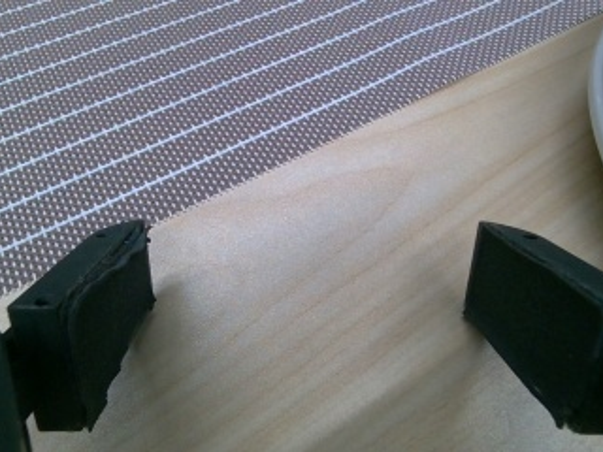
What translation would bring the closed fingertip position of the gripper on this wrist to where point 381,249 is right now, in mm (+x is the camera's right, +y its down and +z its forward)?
(19, -1, -3)

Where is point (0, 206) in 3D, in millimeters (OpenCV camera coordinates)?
(-85, -6, 110)

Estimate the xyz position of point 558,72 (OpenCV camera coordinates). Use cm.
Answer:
(8.9, -5.4, 14.8)

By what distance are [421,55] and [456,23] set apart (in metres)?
0.025

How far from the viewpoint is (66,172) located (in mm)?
116

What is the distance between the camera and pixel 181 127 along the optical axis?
0.127m

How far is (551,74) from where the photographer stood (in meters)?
0.147

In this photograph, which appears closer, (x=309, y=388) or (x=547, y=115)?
(x=309, y=388)

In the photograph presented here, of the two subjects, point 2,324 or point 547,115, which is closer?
point 2,324

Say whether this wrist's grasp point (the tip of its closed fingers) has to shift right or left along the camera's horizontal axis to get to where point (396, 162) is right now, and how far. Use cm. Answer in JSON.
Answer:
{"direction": "right", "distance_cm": 2.6}

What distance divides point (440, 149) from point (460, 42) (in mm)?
52

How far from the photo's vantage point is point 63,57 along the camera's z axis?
13.8 centimetres

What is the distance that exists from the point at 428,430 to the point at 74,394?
7.2 cm

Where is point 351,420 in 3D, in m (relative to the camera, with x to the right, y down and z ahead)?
(0.011, 0.043, 0.091)

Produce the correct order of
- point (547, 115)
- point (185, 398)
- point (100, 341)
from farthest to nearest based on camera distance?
1. point (547, 115)
2. point (185, 398)
3. point (100, 341)

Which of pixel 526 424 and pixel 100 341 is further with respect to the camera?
pixel 526 424

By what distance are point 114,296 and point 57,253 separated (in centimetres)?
4.6

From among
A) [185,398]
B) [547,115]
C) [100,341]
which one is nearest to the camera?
[100,341]

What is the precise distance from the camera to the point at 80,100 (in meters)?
0.130

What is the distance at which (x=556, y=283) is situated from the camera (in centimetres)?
7.1

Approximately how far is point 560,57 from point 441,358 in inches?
4.79

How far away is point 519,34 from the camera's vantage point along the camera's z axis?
15.6 centimetres

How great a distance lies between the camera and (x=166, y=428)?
8.7cm

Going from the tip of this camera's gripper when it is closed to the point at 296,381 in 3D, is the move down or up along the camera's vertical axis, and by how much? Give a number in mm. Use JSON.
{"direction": "down", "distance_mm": 28}

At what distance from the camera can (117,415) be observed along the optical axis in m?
0.088

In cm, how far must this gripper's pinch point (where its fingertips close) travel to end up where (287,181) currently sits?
2.2

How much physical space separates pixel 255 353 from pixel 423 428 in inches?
1.60
